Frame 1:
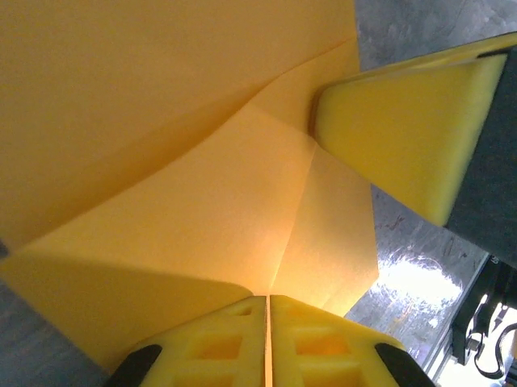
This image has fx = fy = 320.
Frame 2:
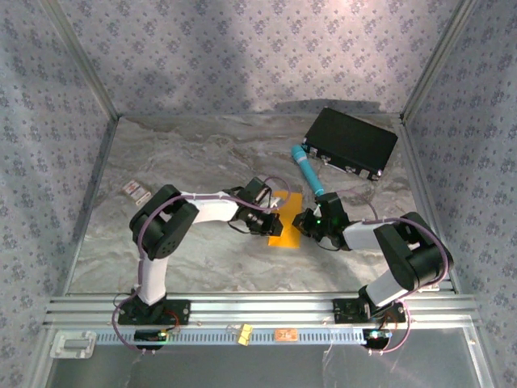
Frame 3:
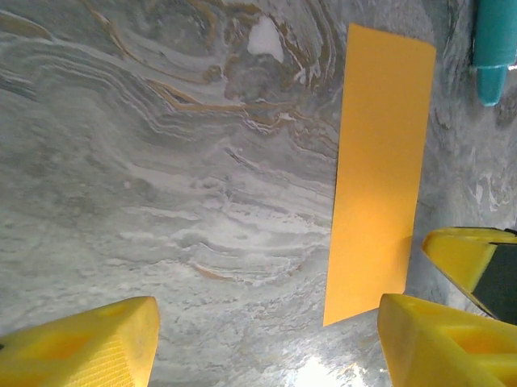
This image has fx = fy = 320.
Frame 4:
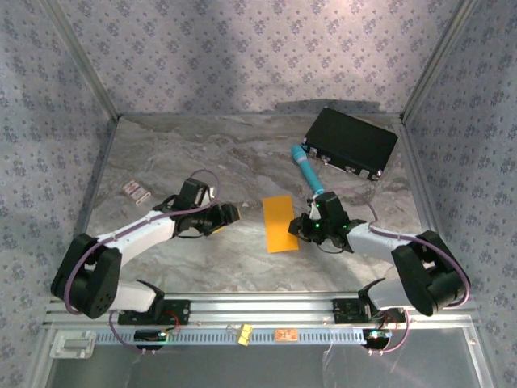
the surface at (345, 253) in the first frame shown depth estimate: 0.12 m
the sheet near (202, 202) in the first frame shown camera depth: 0.07 m
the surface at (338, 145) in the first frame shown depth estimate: 0.08 m
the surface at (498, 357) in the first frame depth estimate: 0.27 m
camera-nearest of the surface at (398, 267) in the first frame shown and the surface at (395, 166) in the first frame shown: the surface at (395, 166) in the first frame shown
